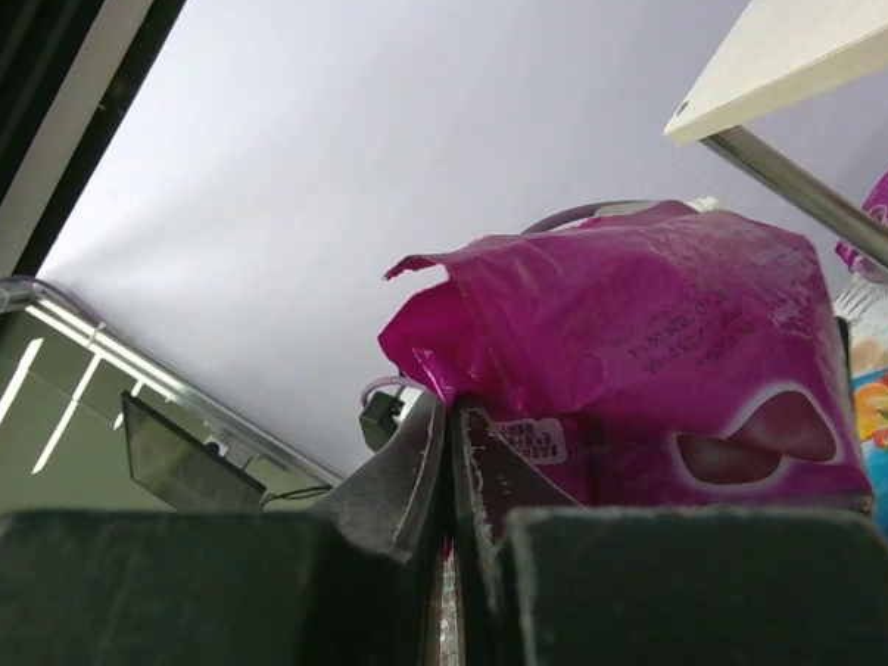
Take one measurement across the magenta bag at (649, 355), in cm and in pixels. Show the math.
Real size ≈ 10.7 cm
Edges: (386, 354), (844, 357)
Size in pixels = √((844 - 386)² + (357 - 354)²) = 458 px
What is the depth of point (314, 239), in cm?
87.5
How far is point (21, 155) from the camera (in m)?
2.288
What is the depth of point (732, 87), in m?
0.338
